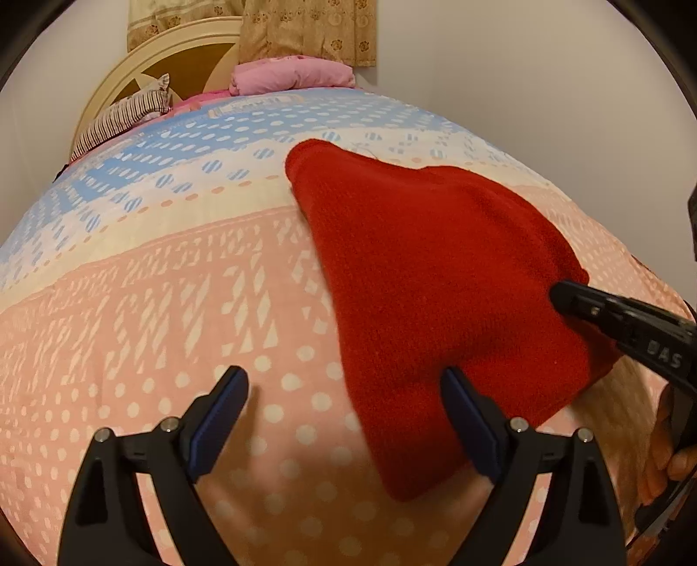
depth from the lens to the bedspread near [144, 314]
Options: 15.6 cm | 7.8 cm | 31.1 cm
15.6 cm

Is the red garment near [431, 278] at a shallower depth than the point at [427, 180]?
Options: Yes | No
Yes

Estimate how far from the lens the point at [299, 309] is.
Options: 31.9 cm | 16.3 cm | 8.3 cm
16.3 cm

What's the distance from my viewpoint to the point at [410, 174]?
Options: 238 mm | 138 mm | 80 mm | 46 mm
238 mm

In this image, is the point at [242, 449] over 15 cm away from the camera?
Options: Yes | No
No

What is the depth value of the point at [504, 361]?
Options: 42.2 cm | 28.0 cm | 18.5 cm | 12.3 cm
12.3 cm

